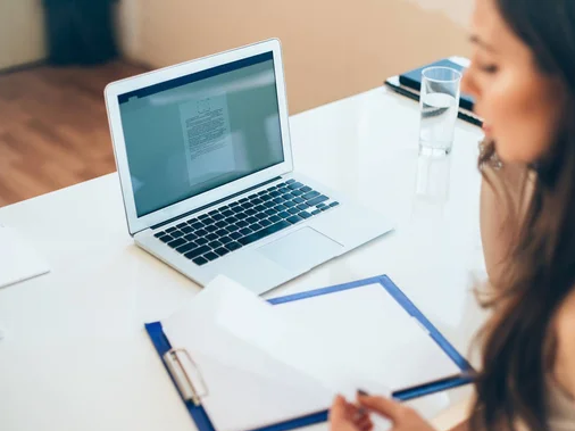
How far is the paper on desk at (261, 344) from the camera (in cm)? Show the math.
Edges: (167, 317), (389, 395)
True span ~ 27.0 cm
Apparent span = sqrt((389 - 167)**2 + (395 - 317)**2) = 235 px
Focal length ~ 720 px
Depth = focal length * true span / apparent span = 720 * 27.0 / 235 = 82.7 cm
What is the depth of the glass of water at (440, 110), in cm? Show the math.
Edges: (442, 66), (434, 156)
True span ~ 16.9 cm
Apparent span = sqrt((442 - 434)**2 + (156 - 66)**2) = 90 px
Depth = focal length * true span / apparent span = 720 * 16.9 / 90 = 135.2 cm
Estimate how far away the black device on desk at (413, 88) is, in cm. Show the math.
Edges: (384, 82), (481, 122)
True span ~ 23.2 cm
Apparent span = sqrt((481 - 384)**2 + (122 - 82)**2) = 105 px
Depth = focal length * true span / apparent span = 720 * 23.2 / 105 = 159.1 cm
